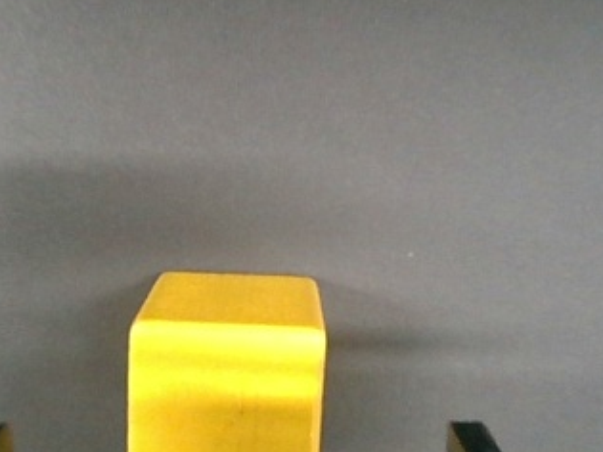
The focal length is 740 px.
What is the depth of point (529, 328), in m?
0.236
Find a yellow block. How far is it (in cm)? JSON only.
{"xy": [226, 366], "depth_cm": 18.5}
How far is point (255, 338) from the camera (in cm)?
18.5
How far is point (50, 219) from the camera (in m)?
0.233
